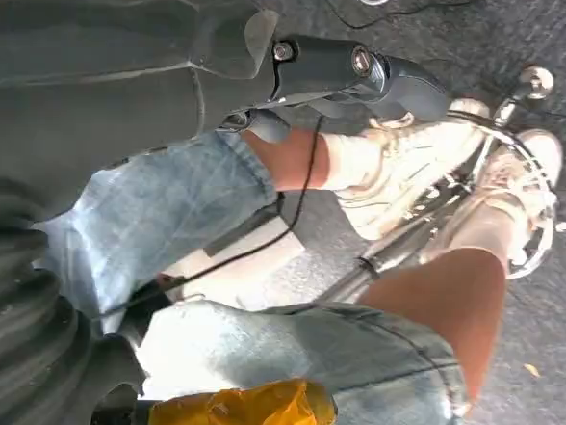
Which is closer: the spot at pixel [307, 14], the spot at pixel [511, 48]? Answer: the spot at pixel [511, 48]
Length of the straight line joining the spot at pixel [511, 48] and the spot at pixel [108, 276]? In cm, please. Answer: 67.1 cm
What's the camera's distance to the spot at pixel [193, 208]? In cm, please. Answer: 43.3 cm
which is nearer, the spot at pixel [372, 266] or the spot at pixel [108, 276] Answer: the spot at pixel [108, 276]
Need depth of the spot at pixel [145, 239] from the camera. In cm, please. Answer: 41.1 cm
Report the depth value at the spot at pixel [202, 163]. In cm, please. Answer: 42.8 cm
